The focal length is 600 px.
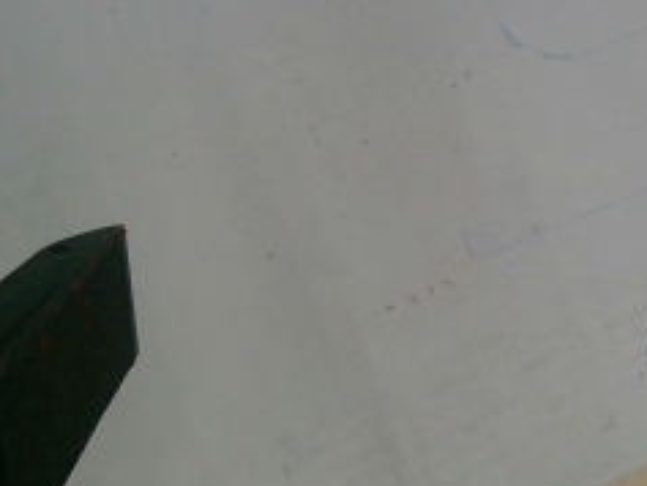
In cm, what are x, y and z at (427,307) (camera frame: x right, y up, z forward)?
(4.7, -2.9, 26.7)

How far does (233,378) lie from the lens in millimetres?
256

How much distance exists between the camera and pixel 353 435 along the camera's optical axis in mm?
263

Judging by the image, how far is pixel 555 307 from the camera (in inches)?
10.84

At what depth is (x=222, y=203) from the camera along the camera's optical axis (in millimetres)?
254

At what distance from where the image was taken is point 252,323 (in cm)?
25.7

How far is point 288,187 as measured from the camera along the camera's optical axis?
10.14 inches

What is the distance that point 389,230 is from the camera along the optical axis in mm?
264

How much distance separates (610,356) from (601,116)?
114mm

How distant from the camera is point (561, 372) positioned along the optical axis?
0.906ft

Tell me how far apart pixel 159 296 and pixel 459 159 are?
0.475 ft

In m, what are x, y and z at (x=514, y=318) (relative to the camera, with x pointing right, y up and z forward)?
(0.088, -0.034, 0.273)

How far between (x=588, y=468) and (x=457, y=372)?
79mm

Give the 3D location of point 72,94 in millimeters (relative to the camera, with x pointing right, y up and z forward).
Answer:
(-104, 62, 245)

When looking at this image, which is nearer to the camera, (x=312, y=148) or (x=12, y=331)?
(x=12, y=331)

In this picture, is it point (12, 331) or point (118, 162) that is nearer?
point (12, 331)

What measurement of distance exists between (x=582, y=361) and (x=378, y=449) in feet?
0.342

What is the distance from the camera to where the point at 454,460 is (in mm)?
269

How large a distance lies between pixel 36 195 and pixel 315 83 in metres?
0.125

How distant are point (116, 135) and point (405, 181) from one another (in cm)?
12.6
